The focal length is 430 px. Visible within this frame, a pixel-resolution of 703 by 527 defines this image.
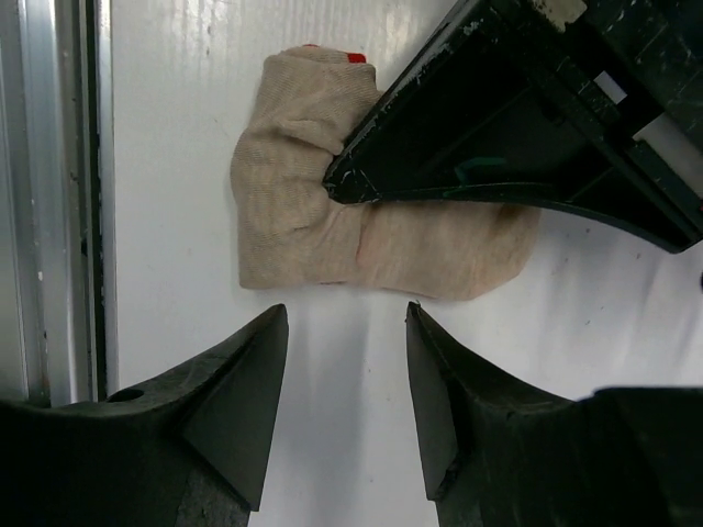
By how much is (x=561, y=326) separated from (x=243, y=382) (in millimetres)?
169

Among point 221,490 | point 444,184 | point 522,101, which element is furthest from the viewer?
point 444,184

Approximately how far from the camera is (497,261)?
0.19m

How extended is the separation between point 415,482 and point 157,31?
0.766ft

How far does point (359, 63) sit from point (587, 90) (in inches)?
2.86

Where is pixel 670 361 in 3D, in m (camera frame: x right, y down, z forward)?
(0.163, 0.053, 0.224)

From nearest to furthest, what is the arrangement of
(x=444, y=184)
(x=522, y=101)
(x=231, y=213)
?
1. (x=522, y=101)
2. (x=444, y=184)
3. (x=231, y=213)

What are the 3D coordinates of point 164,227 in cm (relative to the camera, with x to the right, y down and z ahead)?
(-7.9, -1.3, 17.3)

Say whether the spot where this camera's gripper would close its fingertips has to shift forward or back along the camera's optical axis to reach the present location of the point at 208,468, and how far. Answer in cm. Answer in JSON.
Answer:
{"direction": "back", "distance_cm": 7.5}

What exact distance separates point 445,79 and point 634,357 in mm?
182

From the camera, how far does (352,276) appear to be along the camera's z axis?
18.2cm

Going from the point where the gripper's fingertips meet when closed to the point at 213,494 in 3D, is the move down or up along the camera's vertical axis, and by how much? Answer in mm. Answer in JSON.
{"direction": "down", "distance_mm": 24}

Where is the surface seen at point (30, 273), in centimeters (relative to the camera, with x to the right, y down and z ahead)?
(-13.1, 0.5, 16.9)

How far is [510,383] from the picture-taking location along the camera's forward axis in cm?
8.1

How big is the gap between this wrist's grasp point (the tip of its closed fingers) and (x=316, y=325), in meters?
0.05

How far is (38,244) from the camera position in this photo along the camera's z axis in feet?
0.55

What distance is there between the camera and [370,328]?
0.645 ft

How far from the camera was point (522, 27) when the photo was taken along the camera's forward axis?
0.350 ft

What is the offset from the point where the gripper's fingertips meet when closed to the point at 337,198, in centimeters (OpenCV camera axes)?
(-0.3, -4.2, 1.5)

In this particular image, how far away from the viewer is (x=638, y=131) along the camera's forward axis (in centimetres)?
11.5

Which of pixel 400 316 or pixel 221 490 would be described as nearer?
pixel 221 490

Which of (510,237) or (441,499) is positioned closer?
(441,499)

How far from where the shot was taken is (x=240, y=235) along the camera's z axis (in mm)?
162

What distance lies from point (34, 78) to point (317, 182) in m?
0.11

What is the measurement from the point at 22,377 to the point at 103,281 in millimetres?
54

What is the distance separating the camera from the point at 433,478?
0.09 m

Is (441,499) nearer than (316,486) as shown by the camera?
Yes
